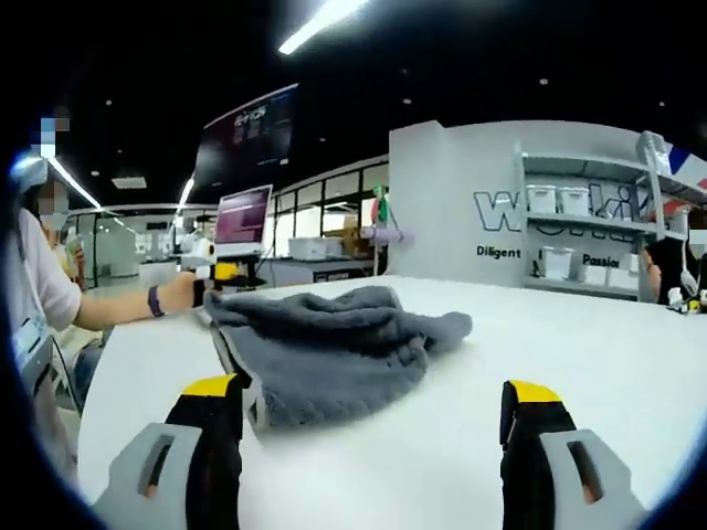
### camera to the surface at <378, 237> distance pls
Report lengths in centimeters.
About 243.8 centimeters.

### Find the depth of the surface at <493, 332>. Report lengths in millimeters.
359 millimeters, roughly.

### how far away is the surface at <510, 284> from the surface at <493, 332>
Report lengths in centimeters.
Straight line: 238.6 centimeters.

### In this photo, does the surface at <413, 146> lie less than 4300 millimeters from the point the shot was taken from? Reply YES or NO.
YES

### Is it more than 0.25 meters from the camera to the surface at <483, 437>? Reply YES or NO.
NO

